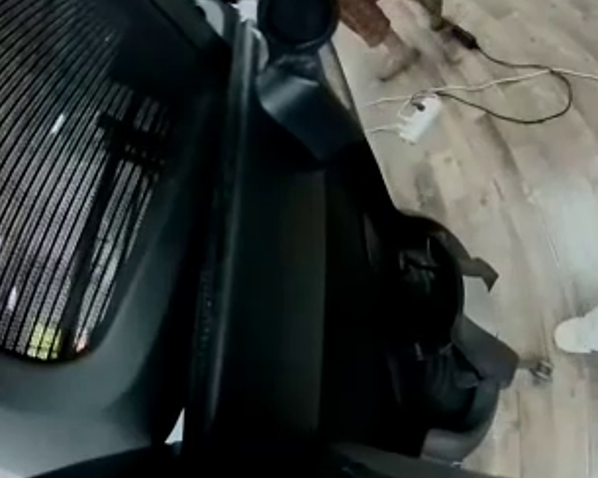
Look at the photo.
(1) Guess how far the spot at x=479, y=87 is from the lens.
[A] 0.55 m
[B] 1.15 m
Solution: B
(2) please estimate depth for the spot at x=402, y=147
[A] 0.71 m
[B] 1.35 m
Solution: B
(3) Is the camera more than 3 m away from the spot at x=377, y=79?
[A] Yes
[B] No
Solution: B
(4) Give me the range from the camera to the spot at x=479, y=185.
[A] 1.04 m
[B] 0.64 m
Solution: A
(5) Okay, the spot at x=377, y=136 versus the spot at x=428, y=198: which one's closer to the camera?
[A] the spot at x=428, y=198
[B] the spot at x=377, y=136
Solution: A
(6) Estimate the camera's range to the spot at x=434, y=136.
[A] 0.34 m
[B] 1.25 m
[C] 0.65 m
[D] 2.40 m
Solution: B
